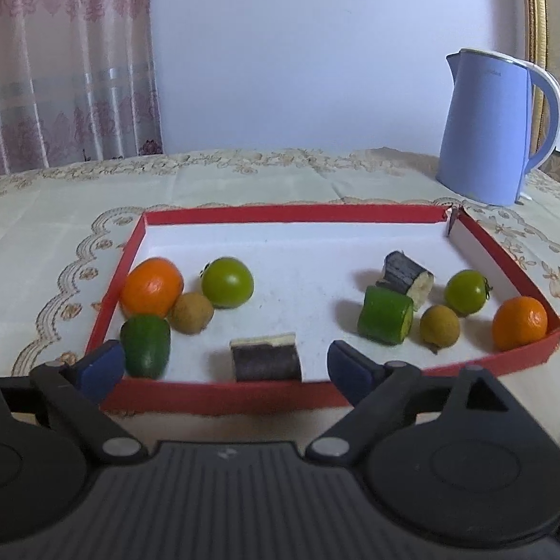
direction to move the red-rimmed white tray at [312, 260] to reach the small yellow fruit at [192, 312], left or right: left
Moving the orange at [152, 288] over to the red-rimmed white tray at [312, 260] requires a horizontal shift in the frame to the right.
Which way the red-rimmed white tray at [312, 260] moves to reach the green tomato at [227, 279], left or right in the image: left.
